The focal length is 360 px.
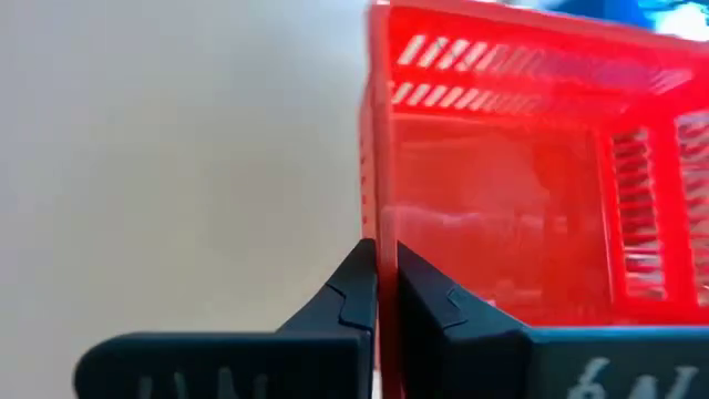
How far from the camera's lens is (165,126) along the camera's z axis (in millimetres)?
256

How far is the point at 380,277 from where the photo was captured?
0.087 meters

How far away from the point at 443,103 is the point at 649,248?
0.450 ft

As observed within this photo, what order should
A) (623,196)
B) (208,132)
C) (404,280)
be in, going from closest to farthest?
(404,280), (623,196), (208,132)

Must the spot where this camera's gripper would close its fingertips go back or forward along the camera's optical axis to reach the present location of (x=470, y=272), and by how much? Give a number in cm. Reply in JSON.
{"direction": "forward", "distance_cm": 6.6}

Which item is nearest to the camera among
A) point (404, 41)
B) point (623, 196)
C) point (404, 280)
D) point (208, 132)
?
point (404, 280)

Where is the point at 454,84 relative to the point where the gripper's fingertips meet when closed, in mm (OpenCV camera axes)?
(37, -73, 61)

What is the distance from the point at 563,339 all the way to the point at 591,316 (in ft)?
0.615

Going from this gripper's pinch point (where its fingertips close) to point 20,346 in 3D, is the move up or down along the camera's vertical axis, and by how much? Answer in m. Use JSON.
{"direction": "down", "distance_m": 0.066}

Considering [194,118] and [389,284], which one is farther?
[194,118]

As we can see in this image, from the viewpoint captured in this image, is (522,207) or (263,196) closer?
(522,207)

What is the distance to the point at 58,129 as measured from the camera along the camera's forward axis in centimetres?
21.8

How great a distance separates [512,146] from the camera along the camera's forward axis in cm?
19.1

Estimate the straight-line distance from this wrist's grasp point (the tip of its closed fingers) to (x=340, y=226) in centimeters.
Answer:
24.8

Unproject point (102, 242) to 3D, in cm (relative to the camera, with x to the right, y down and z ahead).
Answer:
(-16.4, 2.7, 23.3)

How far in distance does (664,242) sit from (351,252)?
0.630 ft

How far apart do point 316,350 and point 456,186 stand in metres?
0.159

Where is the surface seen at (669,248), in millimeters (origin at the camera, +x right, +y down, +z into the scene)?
(167, 26, 189)

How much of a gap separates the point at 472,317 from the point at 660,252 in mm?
192

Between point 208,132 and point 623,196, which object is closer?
point 623,196

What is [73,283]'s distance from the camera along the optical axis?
223 millimetres

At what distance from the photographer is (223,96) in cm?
28.2

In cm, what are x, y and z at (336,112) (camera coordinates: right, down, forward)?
(-1.7, -8.6, 35.3)

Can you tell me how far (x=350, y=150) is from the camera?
36.4 cm

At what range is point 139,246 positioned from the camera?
246mm

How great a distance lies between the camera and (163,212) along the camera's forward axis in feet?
0.837

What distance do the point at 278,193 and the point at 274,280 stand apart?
0.248 ft
